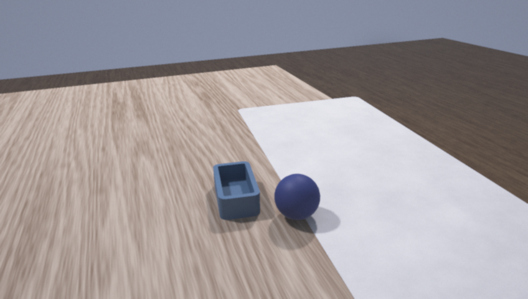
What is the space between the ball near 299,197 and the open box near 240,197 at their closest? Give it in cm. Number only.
1.4
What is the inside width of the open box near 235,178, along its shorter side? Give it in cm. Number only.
2.9
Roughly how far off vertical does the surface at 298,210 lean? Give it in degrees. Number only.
4
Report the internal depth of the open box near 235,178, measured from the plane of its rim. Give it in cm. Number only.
1.8
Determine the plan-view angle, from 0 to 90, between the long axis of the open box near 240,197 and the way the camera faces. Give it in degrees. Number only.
11
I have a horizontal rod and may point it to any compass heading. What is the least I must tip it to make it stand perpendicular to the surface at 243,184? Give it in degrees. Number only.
89
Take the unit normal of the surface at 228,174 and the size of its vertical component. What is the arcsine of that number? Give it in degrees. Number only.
0
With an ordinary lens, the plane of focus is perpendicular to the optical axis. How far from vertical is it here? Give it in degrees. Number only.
26
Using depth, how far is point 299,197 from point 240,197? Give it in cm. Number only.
5.6
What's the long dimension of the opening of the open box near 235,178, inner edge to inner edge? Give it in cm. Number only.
6.1
